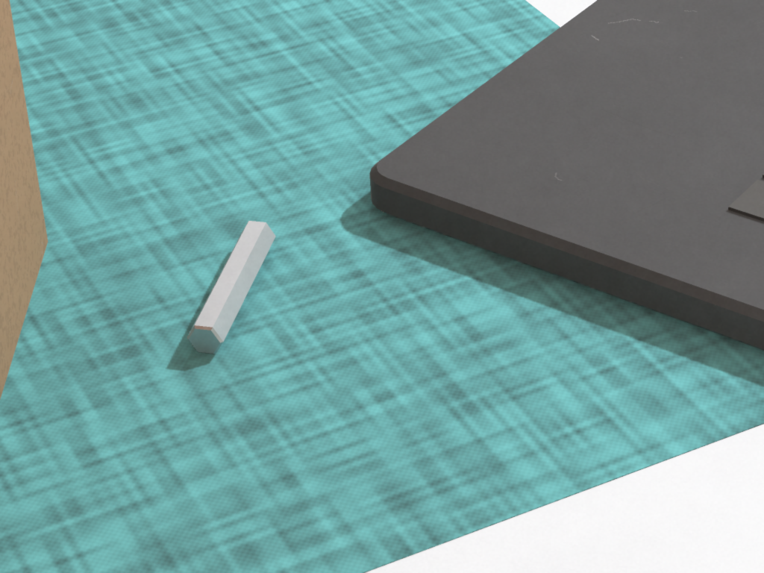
* **point (729, 101) z distance from camera:** 58.6 cm
* **point (694, 113) camera range:** 58.1 cm
* **point (310, 323) distance to camera:** 52.5 cm
* **depth reading for point (650, 267):** 51.9 cm
* **point (757, 175) camera distance:** 55.2 cm
